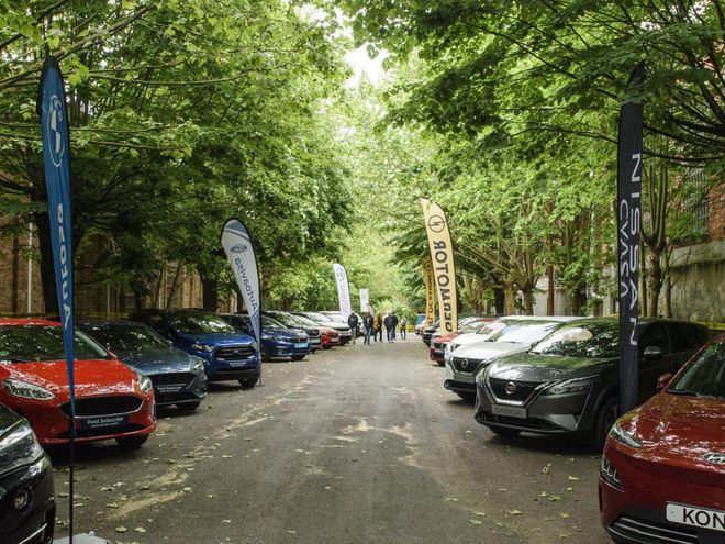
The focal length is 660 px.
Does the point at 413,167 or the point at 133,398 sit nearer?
the point at 133,398

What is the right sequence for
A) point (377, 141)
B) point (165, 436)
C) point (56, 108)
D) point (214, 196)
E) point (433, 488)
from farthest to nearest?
1. point (377, 141)
2. point (214, 196)
3. point (165, 436)
4. point (433, 488)
5. point (56, 108)

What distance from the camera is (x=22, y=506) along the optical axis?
13.0 feet

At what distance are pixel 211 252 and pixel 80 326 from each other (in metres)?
12.6

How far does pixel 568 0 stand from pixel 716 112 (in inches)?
109

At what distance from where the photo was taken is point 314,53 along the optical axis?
1080cm

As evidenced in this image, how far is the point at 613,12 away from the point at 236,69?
638 centimetres

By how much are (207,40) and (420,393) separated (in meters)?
8.10

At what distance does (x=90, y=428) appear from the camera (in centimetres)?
734

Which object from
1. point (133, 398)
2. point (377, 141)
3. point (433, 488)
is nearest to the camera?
point (433, 488)

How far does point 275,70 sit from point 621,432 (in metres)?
8.65

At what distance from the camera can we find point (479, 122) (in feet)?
31.7

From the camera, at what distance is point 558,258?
24046mm

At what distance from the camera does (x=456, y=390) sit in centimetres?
1205

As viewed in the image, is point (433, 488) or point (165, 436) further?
point (165, 436)

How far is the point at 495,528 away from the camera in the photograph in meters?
5.25

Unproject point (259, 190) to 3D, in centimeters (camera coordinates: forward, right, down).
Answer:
(1847, -285, -226)

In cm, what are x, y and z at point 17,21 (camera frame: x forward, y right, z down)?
(785, -404, -293)

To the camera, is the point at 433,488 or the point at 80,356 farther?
the point at 80,356

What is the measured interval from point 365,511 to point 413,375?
12.9m

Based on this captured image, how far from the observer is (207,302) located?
27.8m

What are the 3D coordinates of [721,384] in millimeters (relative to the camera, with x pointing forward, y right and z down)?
(5234, 2876, 898)

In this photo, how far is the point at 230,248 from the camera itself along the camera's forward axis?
15308 millimetres
